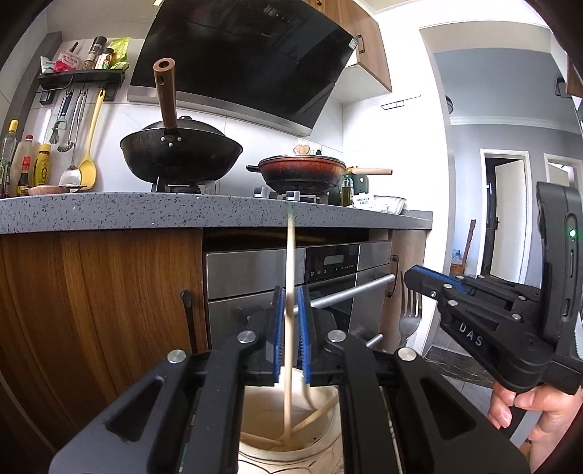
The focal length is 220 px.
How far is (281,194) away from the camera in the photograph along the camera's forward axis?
2.676ft

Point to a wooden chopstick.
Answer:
[289, 291]

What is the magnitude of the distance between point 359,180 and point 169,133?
967 millimetres

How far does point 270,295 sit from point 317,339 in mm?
323

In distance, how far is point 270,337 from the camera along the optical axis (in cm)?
8.3

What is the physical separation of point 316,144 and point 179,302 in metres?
1.143

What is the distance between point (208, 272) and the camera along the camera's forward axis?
0.319 m

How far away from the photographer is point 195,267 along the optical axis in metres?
0.305

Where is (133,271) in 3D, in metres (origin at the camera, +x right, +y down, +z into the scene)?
(-0.209, 0.044, 0.247)

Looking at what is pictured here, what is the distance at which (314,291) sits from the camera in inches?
18.63

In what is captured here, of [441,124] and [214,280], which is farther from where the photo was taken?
[441,124]

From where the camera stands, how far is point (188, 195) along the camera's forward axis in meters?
0.262

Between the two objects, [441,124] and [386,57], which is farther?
[386,57]

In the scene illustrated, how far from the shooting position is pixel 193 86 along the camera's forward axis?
0.656 metres

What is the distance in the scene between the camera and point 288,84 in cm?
83.4

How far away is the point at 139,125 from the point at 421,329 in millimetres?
1594

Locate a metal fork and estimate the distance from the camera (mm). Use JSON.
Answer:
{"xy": [409, 321], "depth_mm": 174}

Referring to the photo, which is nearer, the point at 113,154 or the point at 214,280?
the point at 214,280

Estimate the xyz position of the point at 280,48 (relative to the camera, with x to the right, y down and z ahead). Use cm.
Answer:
(-3.6, -79.6, 68.6)
